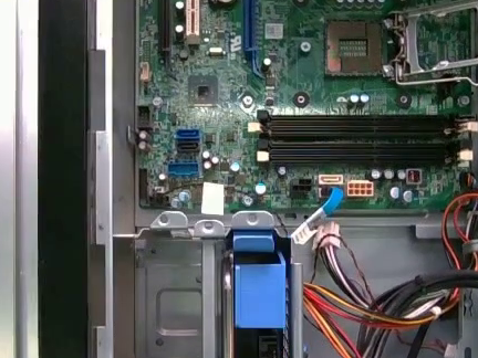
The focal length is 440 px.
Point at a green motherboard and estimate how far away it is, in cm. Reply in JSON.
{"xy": [310, 54], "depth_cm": 31.9}
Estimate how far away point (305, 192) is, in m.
0.316
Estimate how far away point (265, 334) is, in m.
0.184
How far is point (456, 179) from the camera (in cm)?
31.7
